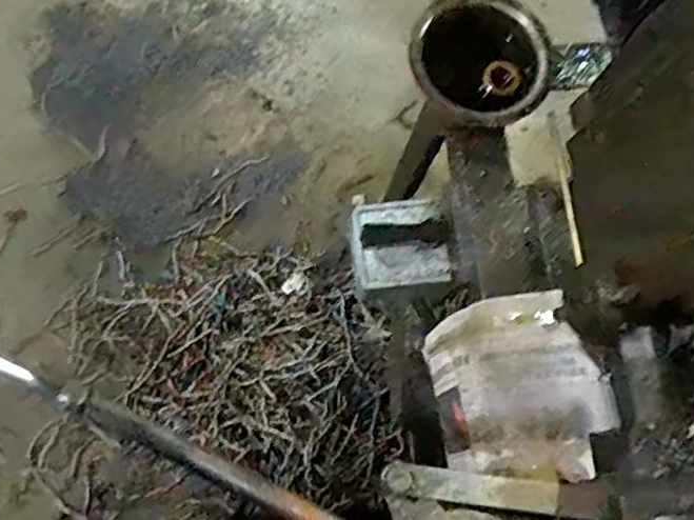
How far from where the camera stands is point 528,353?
0.595 metres

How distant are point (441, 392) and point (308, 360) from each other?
49.9 cm

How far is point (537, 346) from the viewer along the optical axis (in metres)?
0.593

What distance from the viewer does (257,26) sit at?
1.509m

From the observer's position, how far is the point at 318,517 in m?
0.414

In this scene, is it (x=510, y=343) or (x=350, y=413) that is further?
(x=350, y=413)

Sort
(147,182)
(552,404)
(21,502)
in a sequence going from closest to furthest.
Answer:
1. (552,404)
2. (21,502)
3. (147,182)

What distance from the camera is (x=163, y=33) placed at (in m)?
1.493

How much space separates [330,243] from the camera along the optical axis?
1360 millimetres

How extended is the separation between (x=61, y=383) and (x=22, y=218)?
0.359 meters

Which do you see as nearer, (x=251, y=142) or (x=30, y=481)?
(x=30, y=481)

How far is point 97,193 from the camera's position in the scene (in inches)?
53.77

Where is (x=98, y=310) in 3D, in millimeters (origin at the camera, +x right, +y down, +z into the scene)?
(-495, 100, 1280)

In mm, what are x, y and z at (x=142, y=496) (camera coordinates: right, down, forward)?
(-384, 445, 1212)

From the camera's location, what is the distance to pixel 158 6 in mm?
1472

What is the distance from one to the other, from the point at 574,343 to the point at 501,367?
67mm

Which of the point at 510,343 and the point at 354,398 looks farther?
the point at 354,398

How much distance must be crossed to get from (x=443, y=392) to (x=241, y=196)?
0.787 m

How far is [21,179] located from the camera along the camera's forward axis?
131.7cm

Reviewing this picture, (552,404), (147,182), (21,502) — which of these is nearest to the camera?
(552,404)

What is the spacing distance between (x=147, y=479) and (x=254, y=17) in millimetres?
1034

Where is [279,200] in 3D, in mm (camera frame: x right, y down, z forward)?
(-145, -127, 1397)

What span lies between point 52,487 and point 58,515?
0.051m
